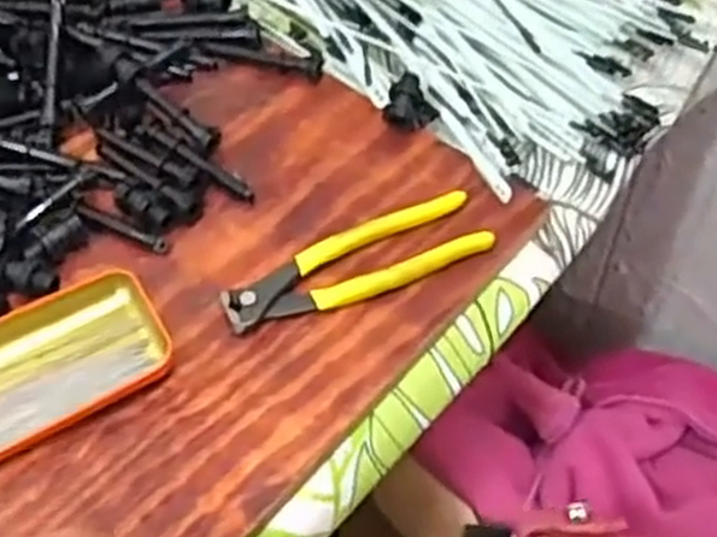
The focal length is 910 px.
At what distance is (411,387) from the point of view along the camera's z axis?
53.3 centimetres

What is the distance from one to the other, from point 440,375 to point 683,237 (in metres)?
0.497

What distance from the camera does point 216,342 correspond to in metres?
0.528

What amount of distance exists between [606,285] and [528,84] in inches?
19.10

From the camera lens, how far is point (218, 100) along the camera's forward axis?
65.5 centimetres

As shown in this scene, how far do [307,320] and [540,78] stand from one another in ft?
0.789

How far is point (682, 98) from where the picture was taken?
0.671 m

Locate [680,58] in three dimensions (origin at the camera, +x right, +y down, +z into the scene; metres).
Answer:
(0.244, -0.159, 0.682)

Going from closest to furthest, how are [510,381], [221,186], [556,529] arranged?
[556,529] → [221,186] → [510,381]

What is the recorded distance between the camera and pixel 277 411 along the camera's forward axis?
50.6cm

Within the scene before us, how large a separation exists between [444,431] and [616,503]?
157 mm

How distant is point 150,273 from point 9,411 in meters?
0.112

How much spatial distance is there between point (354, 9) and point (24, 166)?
10.43 inches

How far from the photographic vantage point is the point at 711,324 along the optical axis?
99.9cm

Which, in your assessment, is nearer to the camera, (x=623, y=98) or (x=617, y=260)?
(x=623, y=98)

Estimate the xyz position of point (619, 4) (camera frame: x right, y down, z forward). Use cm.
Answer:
(19.5, -19.7, 67.1)

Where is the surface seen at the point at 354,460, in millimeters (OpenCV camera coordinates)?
(-2, 106, 508)

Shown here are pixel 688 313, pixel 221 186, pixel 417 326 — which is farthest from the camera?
pixel 688 313

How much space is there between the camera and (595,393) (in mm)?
906

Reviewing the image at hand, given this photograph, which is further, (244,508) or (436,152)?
(436,152)

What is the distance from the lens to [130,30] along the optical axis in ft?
2.217

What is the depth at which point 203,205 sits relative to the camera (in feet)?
1.929
